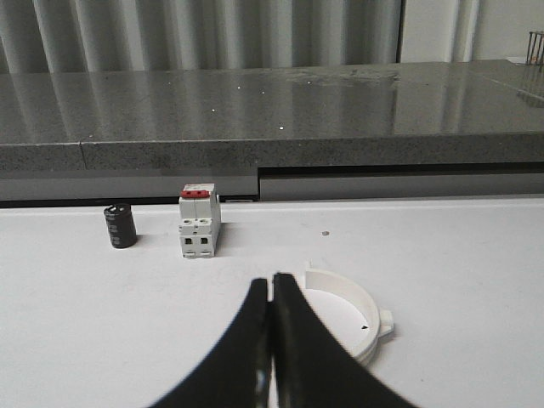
Q1. What's the distance to the spot at (x=501, y=138) from the camera position? I need it in inches. Reply in plain English.
A1. The camera's distance to the spot at (x=501, y=138) comes out to 20.9 in.

Q2. Distance of the spot at (x=156, y=372) from the lens? I need it in inches. Reply in plain English.
A2. Seen from the camera, the spot at (x=156, y=372) lies at a depth of 13.1 in.

Q3. Tell me the distance from the viewpoint to the spot at (x=444, y=331). I need it in inches. Reply in plain English.
A3. The photo places the spot at (x=444, y=331) at a depth of 14.2 in.

Q4. Estimate the real-world distance between the spot at (x=444, y=331) and the spot at (x=501, y=138). I need it in inches. Reply in plain English.
A4. The segment joining the spot at (x=444, y=331) and the spot at (x=501, y=138) has a length of 11.5 in.

Q5. From the camera, how far is the spot at (x=403, y=155)? I need it in inches. Reply in plain English.
A5. From the viewpoint of this photo, the spot at (x=403, y=155) is 21.5 in away.

